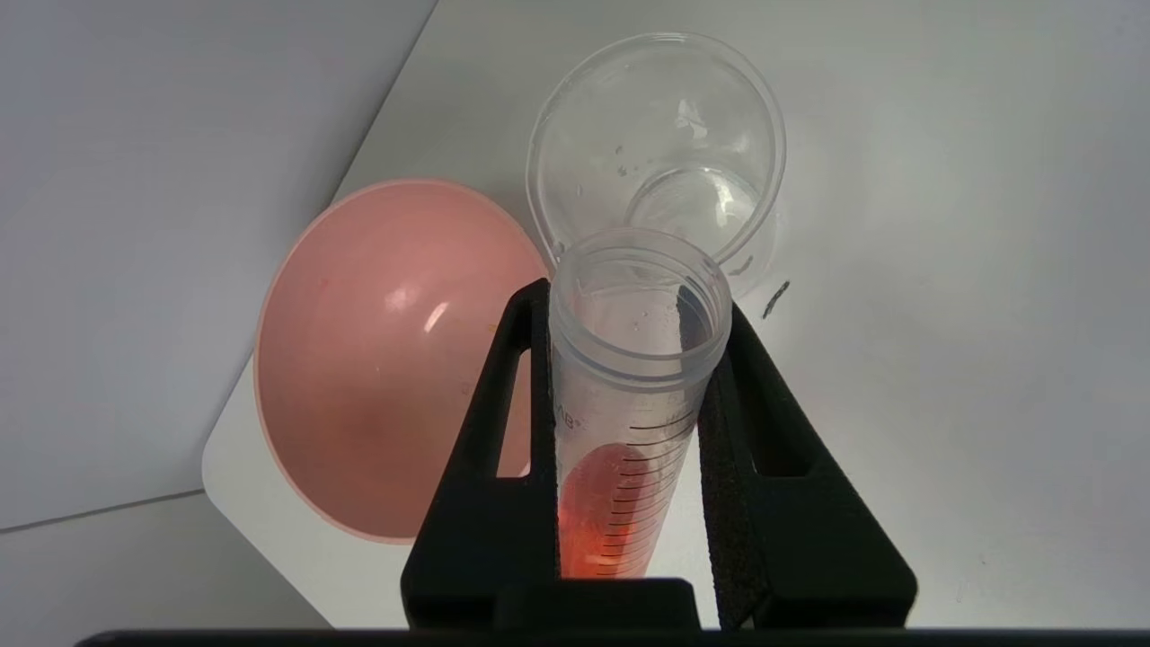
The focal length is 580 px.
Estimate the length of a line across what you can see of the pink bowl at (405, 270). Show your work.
Real span ≈ 14.7 cm
Opposite edges: (301, 495), (455, 184)
Span in the image = √((455 − 301)² + (495 − 184)²) = 347 px
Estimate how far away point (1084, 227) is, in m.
0.226
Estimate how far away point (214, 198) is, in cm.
28.5
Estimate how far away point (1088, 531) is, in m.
0.218
